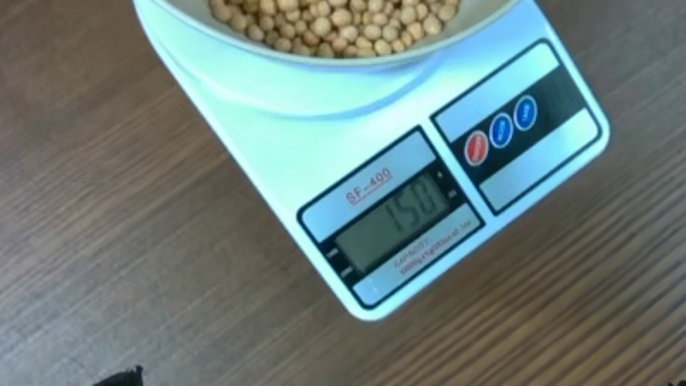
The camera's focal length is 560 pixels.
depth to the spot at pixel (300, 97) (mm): 229
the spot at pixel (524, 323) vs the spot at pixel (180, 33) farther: spot at pixel (524, 323)
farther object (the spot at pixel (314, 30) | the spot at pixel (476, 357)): spot at pixel (476, 357)
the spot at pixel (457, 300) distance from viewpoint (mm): 266
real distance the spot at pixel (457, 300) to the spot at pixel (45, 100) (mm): 209
